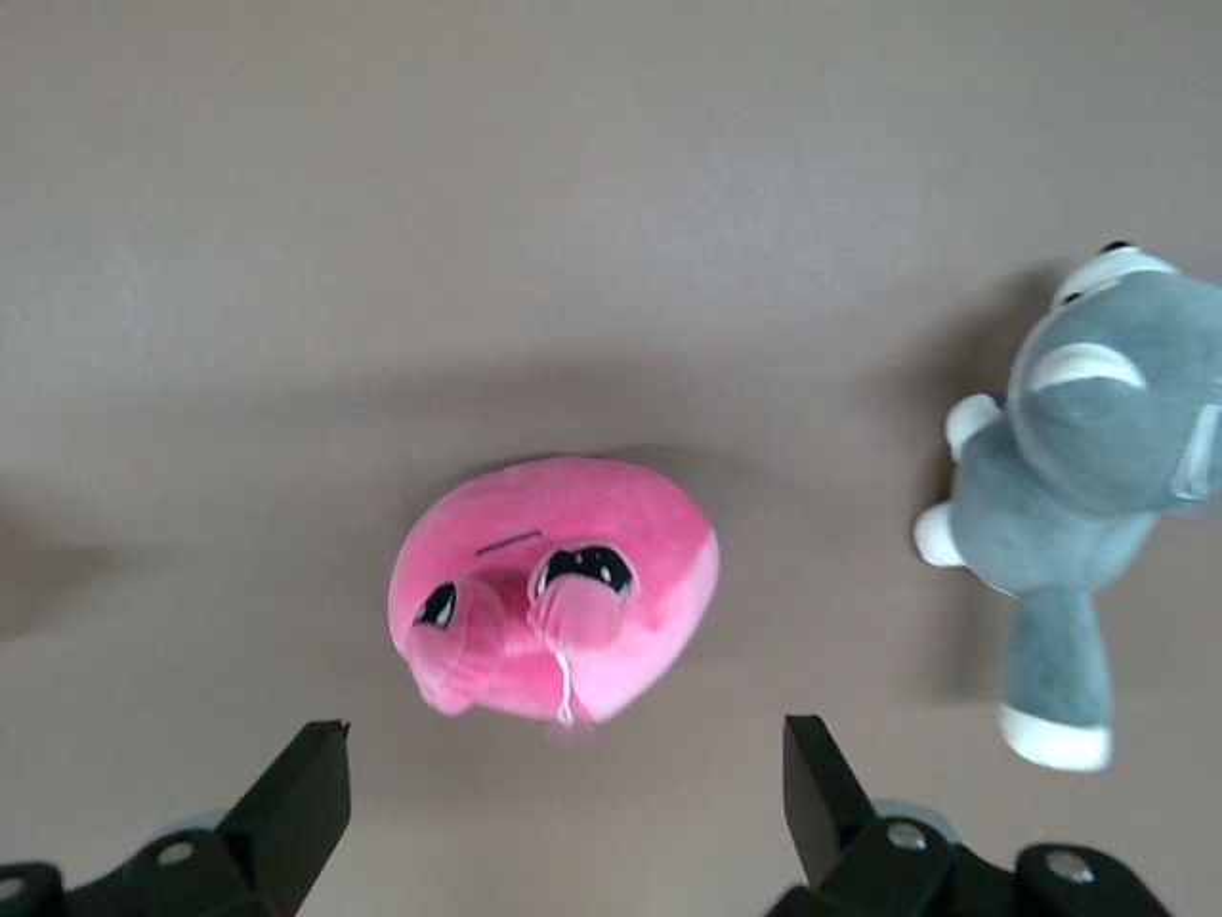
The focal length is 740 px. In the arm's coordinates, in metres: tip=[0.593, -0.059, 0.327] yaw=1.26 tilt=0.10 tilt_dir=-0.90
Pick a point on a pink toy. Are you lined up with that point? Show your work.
Pink toy: pixel (554, 583)
Going straight down, the gripper lands at: (613, 489)
Error right in the picture ≈ -0.021 m
Error up in the picture ≈ -0.020 m
Picture right, in the arm's axes = (cos(yaw), sin(yaw)) = (cos(1.26), sin(1.26)) = (0.306, 0.952)
Picture up, in the arm's axes = (-sin(yaw), cos(yaw)) = (-0.952, 0.306)
Move = error right · picture right + error up · picture up = -0.021 · (0.306, 0.952) + (-0.020) · (-0.952, 0.306) = (0.013, -0.026) m
New position = tip + move = (0.593, -0.059) + (0.013, -0.026) = (0.606, -0.085) m
Length of the move = √(0.013² + (-0.026)²) = 0.029 m
Lined up (within 0.02 m)? 0.029 ≥ 0.02, so no
